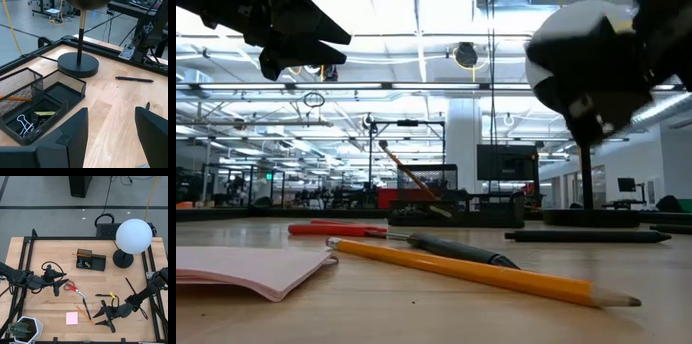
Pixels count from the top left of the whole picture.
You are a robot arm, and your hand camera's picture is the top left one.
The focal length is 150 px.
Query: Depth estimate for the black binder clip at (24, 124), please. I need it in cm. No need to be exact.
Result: ~32 cm
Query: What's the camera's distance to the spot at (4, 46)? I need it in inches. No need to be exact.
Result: ~106 in
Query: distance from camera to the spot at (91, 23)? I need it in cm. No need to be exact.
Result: ~425 cm
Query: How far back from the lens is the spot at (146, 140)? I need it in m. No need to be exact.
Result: ~0.08 m
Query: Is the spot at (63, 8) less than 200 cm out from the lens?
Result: Nope
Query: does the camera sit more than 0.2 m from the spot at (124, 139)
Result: Yep
